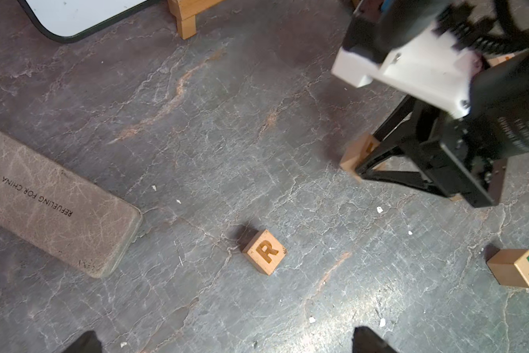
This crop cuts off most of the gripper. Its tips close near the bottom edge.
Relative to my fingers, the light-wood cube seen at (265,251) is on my right.
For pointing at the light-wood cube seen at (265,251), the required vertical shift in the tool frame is down.
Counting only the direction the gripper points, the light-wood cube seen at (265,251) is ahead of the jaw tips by 5.6 in.
